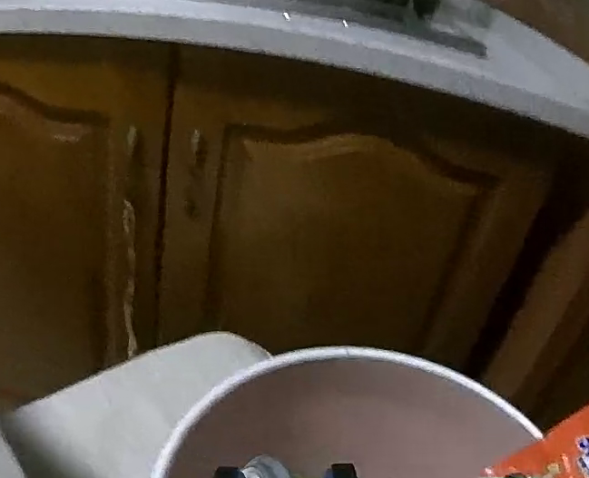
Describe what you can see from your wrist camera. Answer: I see brown wooden cabinet doors beneath a pale grey countertop. In front of them is a round, open container with a white rim, with a pale panel or surface to its left. Part of a bright orange item with printing on it shows at the lower right.
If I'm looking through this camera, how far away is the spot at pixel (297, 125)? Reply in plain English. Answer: The distance from the camera to the spot at pixel (297, 125) is 0.610 m.
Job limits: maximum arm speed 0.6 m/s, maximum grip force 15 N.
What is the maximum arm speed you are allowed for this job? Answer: My maximum arm speed for this job is 0.6 m/s.
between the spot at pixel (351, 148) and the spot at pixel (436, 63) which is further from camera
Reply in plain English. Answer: Of the spot at pixel (351, 148) and the spot at pixel (436, 63), the more remote from the camera is the spot at pixel (351, 148).
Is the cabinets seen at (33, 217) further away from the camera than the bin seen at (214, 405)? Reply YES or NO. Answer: YES.
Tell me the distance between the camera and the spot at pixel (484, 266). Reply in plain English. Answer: By my estimate, the spot at pixel (484, 266) is 0.699 m from the camera.
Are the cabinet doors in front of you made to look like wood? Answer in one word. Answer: Yes
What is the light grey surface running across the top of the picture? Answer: It is a countertop above the wooden cabinets.
